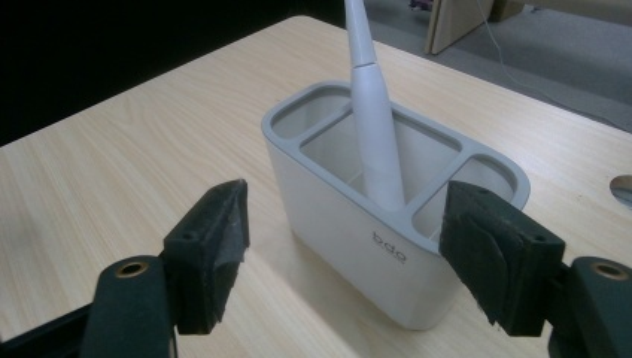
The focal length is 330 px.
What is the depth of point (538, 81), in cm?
122.3
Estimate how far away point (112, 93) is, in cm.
54.8
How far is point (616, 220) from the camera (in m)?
0.264
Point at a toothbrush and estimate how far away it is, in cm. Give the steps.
Pixel: (370, 93)
Endpoints: (354, 107), (389, 102)
Span in pixels = √((389 - 354)² + (107 - 102)²) = 35 px
Physical span ≈ 2.2 cm
Depth = focal length × physical span / span in pixels = 330 × 2.2 / 35 = 20.7 cm
